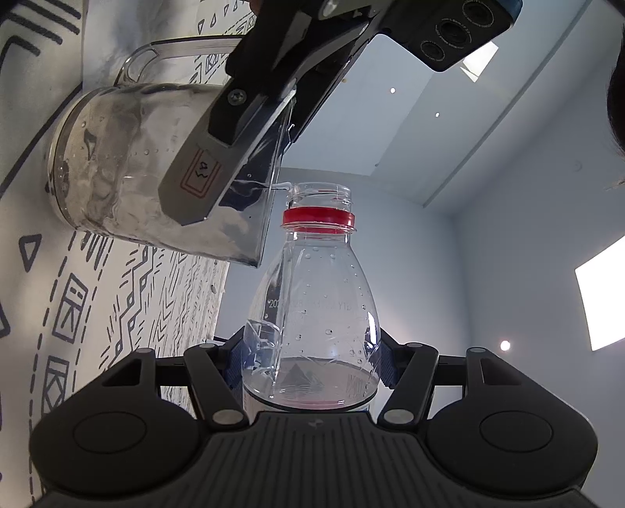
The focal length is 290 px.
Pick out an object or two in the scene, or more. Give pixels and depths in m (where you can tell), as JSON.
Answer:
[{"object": "cup", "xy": [109, 156]}, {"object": "bottle", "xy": [313, 313], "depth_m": 0.097}]

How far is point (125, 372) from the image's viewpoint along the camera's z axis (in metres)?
0.07

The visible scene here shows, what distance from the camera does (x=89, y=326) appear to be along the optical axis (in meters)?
0.13

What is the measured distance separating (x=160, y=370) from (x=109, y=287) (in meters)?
0.11

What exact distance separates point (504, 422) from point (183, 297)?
1.304ft

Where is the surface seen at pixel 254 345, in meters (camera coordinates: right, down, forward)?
(-0.023, 0.028, 0.099)

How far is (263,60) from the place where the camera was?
0.07 metres

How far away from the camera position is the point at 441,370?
8.7 centimetres

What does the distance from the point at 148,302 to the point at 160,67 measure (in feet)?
0.66

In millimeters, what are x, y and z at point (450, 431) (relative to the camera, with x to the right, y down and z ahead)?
(28, 35, 50)

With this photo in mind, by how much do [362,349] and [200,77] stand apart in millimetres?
269

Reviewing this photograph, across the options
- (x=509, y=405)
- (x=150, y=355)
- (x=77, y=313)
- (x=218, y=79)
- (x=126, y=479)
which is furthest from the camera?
(x=218, y=79)

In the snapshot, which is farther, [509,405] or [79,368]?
[79,368]

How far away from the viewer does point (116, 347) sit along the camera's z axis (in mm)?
173

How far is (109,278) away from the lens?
0.501 feet

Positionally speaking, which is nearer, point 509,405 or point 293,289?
point 509,405

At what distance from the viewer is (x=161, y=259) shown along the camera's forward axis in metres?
0.26

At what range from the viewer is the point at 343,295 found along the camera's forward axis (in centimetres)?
10.0
